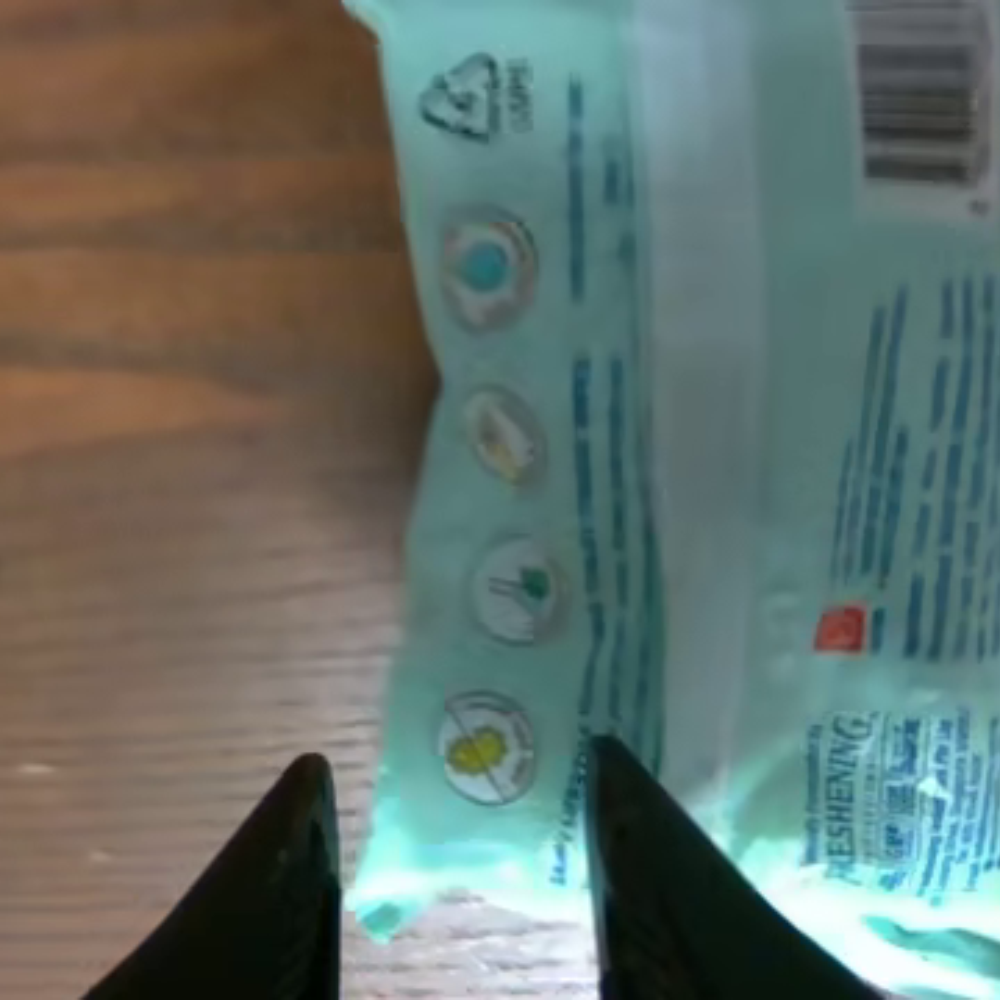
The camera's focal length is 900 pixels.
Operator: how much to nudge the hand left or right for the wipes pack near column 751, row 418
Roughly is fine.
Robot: right: 3 centimetres
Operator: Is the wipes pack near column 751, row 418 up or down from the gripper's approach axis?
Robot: up
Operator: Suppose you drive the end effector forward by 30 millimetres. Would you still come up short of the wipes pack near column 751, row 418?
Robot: no
